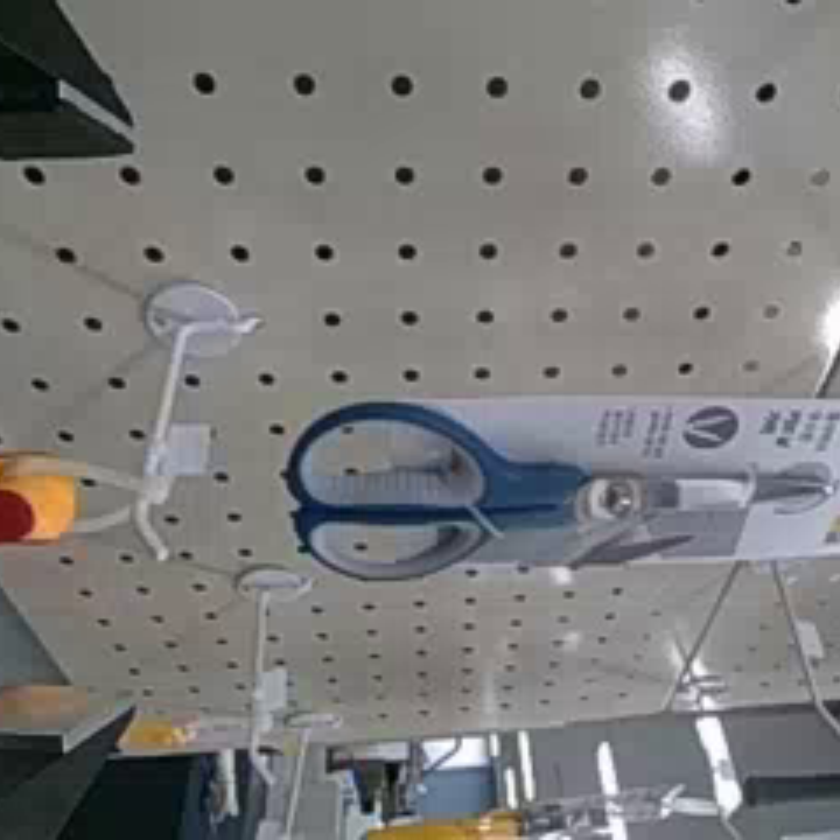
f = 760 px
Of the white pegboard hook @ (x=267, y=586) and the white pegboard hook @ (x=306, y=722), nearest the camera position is the white pegboard hook @ (x=267, y=586).
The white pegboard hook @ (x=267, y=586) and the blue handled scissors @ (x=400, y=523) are 7.8 inches apart.
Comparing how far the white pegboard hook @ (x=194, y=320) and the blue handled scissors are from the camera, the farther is the white pegboard hook.
